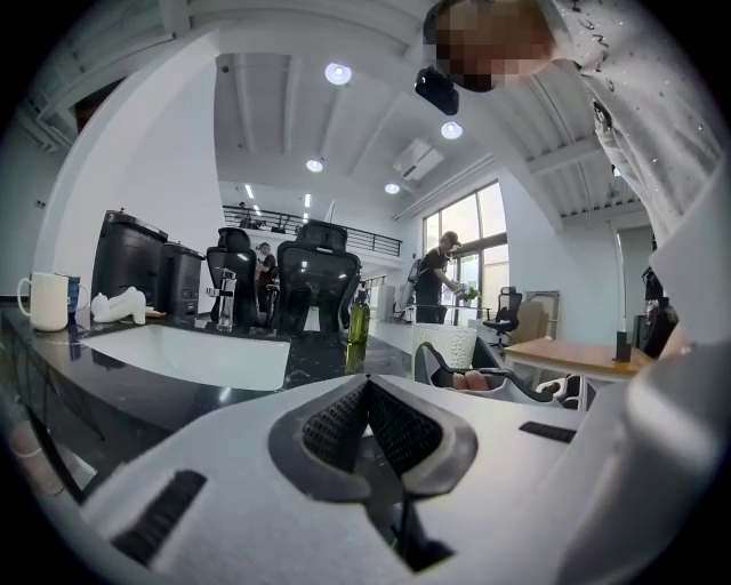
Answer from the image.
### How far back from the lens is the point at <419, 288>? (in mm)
1914 mm

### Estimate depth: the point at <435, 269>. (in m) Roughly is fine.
1.81 m

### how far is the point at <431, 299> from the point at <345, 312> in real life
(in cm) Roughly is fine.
112 cm

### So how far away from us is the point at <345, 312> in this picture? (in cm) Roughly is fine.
113 cm

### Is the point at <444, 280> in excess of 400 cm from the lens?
nope

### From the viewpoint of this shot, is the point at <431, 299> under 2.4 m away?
yep

